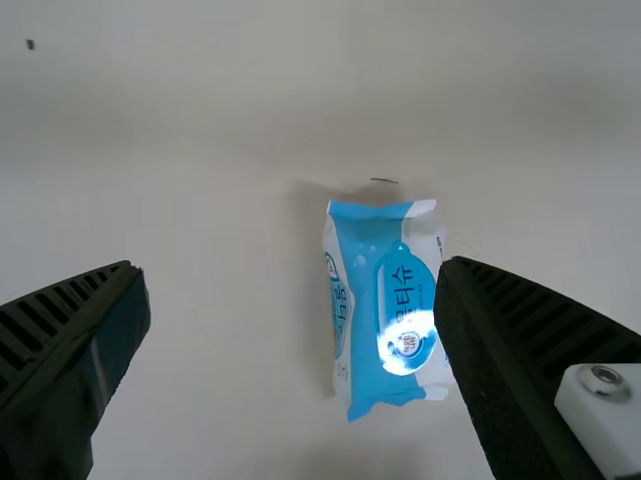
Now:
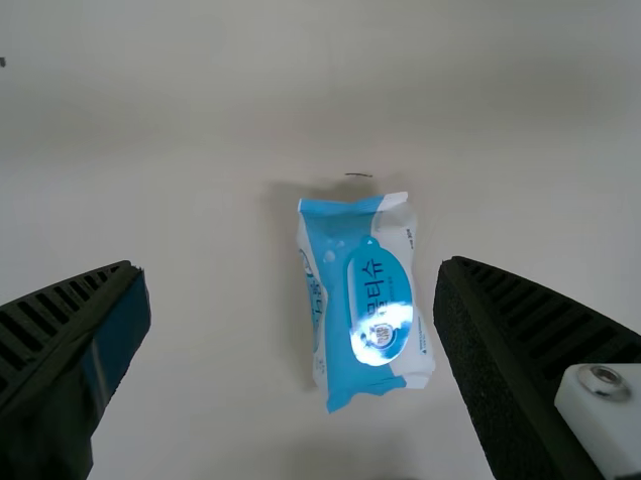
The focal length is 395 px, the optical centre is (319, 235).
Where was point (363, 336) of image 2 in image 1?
[390, 344]
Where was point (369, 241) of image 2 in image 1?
[400, 247]
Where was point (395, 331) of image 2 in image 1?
[422, 340]
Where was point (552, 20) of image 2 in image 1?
[576, 37]
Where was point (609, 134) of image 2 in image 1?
[628, 152]
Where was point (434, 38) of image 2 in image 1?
[462, 49]
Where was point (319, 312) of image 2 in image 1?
[343, 317]
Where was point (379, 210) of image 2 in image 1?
[406, 216]
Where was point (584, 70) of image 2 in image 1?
[606, 87]
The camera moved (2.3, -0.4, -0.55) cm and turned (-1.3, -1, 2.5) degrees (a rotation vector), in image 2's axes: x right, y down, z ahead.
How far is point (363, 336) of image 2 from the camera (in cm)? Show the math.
Match in image 1: (390, 344)
Lens distortion: small
With the camera's turn undone = (390, 344) rotated by (1.3, 1, -2.5) degrees = (401, 331)
Shift in x = 401 - 363 = 38 px
Pixels from centre = 401 - 319 = 82 px
Depth = (focal length × move right - pixels from centre × move ahead) / shift = (395 × 2.3 - 82 × (-0.55)) / 38 = (908.5 - (-45.1)) / 38 = 953.6 / 38 = 25.1 cm
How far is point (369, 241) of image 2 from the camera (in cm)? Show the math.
Match in image 1: (400, 247)
Lens distortion: small
With the camera's turn undone = (400, 247) rotated by (1.3, 1, -2.5) degrees = (407, 234)
Shift in x = 407 - 369 = 38 px
Pixels from centre = 407 - 319 = 88 px
Depth = (focal length × move right - pixels from centre × move ahead) / shift = (395 × 2.3 - 88 × (-0.55)) / 38 = (908.5 - (-48.4)) / 38 = 956.9 / 38 = 25.2 cm
